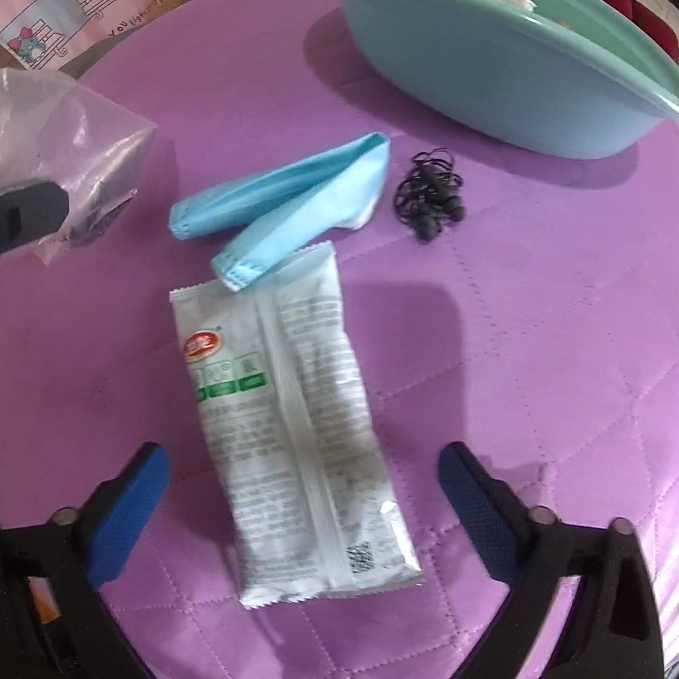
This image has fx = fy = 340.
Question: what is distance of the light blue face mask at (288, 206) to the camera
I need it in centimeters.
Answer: Approximately 11.5 centimeters

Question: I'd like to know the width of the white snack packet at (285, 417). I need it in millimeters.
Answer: Approximately 58 millimeters

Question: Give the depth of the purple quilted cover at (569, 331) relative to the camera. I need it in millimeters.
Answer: Approximately 114 millimeters

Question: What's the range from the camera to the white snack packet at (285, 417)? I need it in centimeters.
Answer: Approximately 11.5 centimeters

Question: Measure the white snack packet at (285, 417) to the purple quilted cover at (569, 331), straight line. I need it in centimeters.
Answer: Approximately 12.9 centimeters

